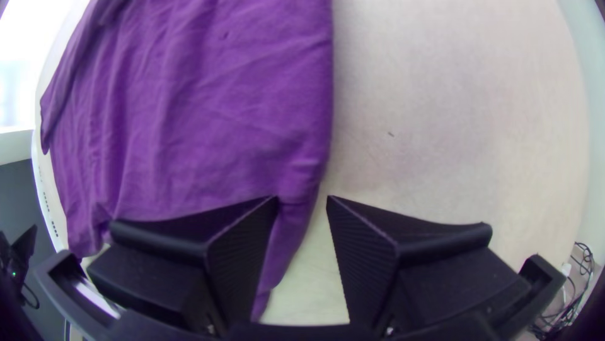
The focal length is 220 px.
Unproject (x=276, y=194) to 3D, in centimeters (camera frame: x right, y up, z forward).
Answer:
(-1.4, -2.7, 11.7)

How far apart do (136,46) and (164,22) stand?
0.04m

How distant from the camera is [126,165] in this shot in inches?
5.29

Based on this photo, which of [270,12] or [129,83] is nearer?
[270,12]

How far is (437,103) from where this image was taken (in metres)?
0.11

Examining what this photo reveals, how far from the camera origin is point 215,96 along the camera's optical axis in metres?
0.12

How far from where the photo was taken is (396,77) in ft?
0.36

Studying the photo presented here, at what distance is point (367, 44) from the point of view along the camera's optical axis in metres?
0.11

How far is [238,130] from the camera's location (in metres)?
0.12

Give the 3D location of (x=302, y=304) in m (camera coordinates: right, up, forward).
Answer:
(-0.001, -0.126, 0.137)

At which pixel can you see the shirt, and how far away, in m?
(208, 126), 0.120 m

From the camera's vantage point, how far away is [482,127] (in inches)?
4.01

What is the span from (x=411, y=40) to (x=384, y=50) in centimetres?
1.9

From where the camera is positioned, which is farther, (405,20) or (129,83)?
(129,83)

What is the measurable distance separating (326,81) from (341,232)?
7.2 centimetres

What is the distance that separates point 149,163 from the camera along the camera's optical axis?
13.0 cm

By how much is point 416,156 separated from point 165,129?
0.16 m
